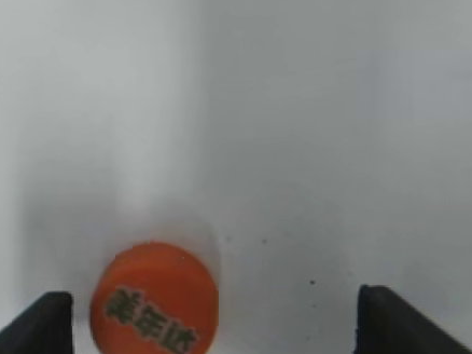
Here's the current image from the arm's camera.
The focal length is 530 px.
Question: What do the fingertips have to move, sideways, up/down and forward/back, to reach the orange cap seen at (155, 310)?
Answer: Left 1.2cm, then up 1.4cm, then back 1.1cm

